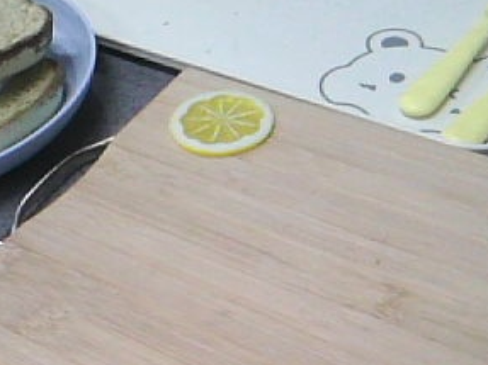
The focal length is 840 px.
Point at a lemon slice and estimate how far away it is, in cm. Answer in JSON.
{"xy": [216, 123], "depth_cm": 47.3}
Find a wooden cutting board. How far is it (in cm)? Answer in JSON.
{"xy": [278, 321], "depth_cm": 38.0}
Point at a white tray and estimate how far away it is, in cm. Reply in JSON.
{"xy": [322, 9], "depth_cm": 57.3}
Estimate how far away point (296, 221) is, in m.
0.421
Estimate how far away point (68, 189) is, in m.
0.469
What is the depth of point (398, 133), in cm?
45.9
